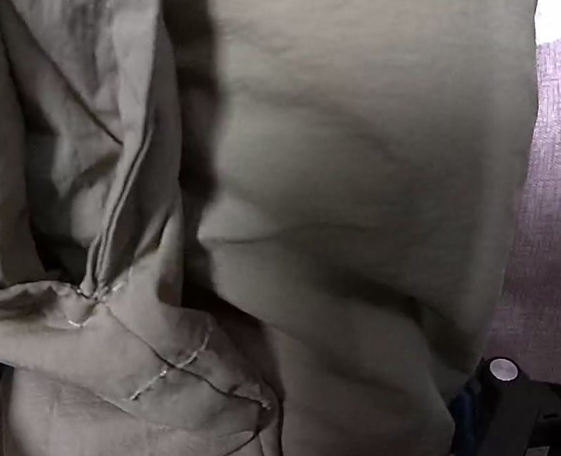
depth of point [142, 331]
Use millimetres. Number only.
71
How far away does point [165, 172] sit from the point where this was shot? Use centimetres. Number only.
6.9
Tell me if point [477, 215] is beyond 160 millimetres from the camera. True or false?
false
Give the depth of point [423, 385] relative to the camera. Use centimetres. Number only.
7.7
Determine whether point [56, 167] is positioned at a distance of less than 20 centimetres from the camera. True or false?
true
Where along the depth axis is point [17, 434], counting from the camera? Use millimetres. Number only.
80
